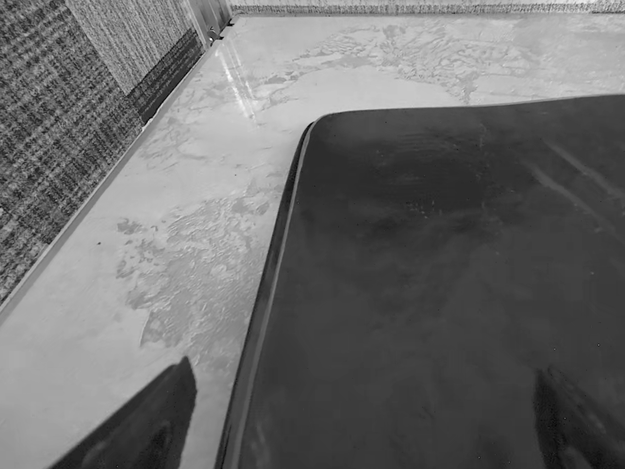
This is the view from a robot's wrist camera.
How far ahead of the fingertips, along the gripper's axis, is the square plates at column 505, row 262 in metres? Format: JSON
{"value_m": 0.056}

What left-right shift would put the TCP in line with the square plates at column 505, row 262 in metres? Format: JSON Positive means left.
{"left_m": -0.062}

